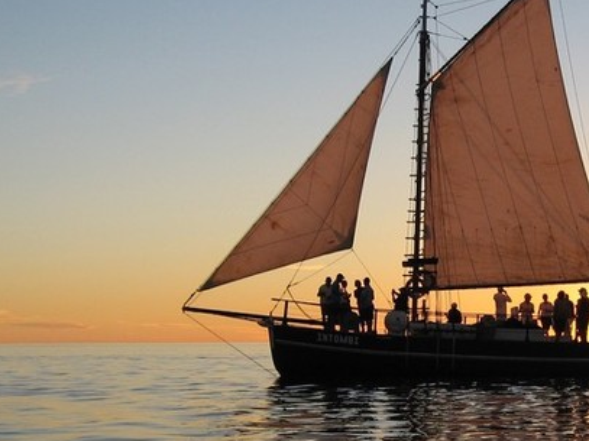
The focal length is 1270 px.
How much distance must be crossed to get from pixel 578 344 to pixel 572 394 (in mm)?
9977

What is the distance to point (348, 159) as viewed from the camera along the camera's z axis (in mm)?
48351

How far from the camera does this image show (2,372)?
266 feet

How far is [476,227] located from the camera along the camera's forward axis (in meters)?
54.0

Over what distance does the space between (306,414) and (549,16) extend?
26599 mm

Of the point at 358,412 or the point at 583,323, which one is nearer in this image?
the point at 358,412

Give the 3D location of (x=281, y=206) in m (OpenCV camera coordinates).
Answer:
(-0.46, -0.53, 46.59)

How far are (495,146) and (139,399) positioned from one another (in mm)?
18811

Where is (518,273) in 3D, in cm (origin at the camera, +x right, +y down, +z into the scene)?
(979, 234, 5484)

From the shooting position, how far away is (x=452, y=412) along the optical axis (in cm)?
3410

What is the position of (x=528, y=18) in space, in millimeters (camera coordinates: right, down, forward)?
(10098, -8752, 54044)

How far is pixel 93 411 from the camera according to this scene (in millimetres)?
39253

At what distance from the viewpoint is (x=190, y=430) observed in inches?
1212

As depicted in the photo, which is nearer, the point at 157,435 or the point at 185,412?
the point at 157,435

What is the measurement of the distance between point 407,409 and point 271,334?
14787 millimetres

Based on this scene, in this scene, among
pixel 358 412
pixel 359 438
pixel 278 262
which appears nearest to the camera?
pixel 359 438

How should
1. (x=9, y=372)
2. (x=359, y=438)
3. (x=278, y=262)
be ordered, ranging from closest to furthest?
(x=359, y=438) → (x=278, y=262) → (x=9, y=372)

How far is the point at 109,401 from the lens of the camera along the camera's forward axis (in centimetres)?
4484

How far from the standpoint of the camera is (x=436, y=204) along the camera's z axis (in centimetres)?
5385

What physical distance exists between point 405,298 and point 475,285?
445 cm

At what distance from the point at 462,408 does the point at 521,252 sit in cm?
1975

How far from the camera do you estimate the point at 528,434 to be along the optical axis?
27.3m

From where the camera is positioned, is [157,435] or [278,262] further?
[278,262]
